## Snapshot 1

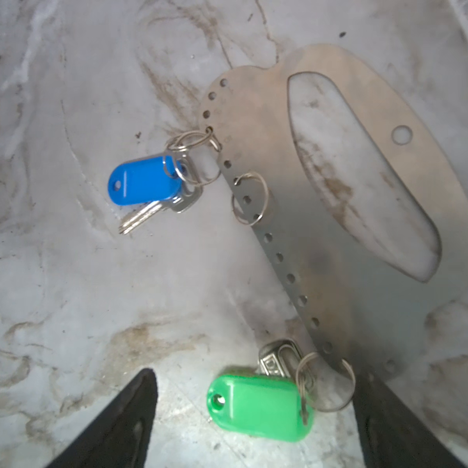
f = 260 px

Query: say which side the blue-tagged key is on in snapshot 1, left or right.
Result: Left
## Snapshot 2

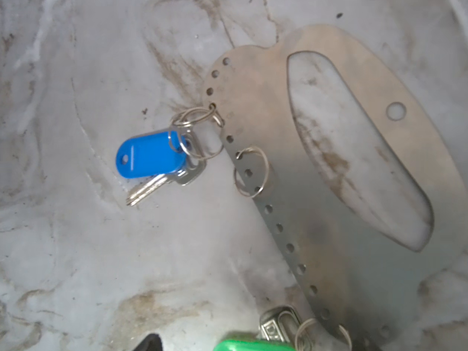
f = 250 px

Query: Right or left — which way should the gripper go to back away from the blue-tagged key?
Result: Right
